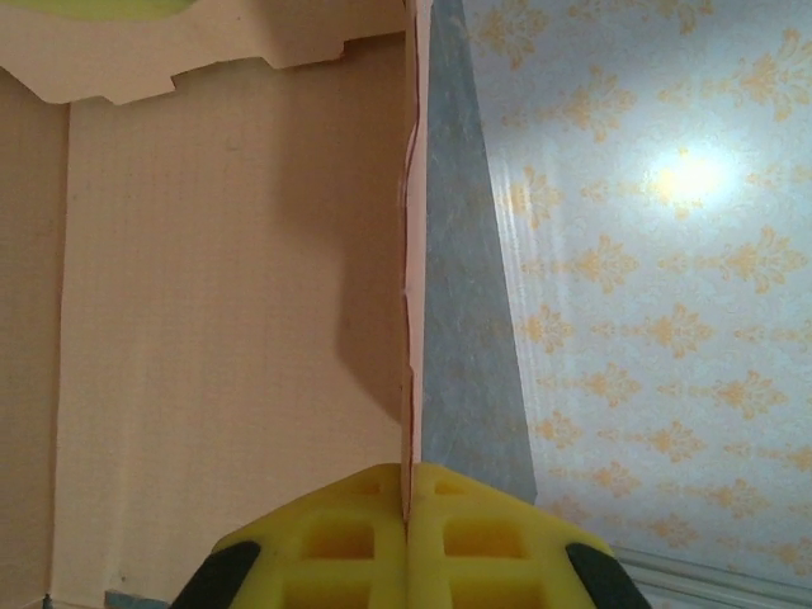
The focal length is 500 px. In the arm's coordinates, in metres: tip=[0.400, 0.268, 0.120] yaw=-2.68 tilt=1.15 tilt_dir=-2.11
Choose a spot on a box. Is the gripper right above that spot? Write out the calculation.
Box: at (204, 343)
Where the gripper would land: (20, 420)
Offset right in the image ~ 0.029 m
Offset up in the image ~ 0.025 m
Image right, in the arm's axes = (cos(yaw), sin(yaw)) = (cos(-2.68), sin(-2.68)) = (-0.895, -0.445)
Image up, in the arm's axes = (-sin(yaw), cos(yaw)) = (0.445, -0.895)
Move = offset right * image right + offset up * image up = 0.029 * (-0.895, -0.445) + 0.025 * (0.445, -0.895) = (-0.015, -0.035) m
Target = tip + move = (0.400, 0.268) + (-0.015, -0.035) = (0.385, 0.233) m
Distance to move = sqrt((-0.015)**2 + (-0.035)**2) = 0.038 m
Lined up (within 0.02 m)? 0.038 >= 0.02, so no
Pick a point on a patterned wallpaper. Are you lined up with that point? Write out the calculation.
Patterned wallpaper: at (647, 123)
Where the gripper would land: (20, 420)
Offset right in the image ~ 0.341 m
Offset up in the image ~ 0.192 m
Image right, in the arm's axes = (cos(yaw), sin(yaw)) = (cos(-2.68), sin(-2.68)) = (-0.895, -0.445)
Image up, in the arm's axes = (-sin(yaw), cos(yaw)) = (0.445, -0.895)
Move = offset right * image right + offset up * image up = 0.341 * (-0.895, -0.445) + 0.192 * (0.445, -0.895) = (-0.220, -0.324) m
Target = tip + move = (0.400, 0.268) + (-0.220, -0.324) = (0.180, -0.056) m
Distance to move = sqrt((-0.220)**2 + (-0.324)**2) = 0.392 m
Lined up (within 0.02 m)? 0.392 >= 0.02, so no
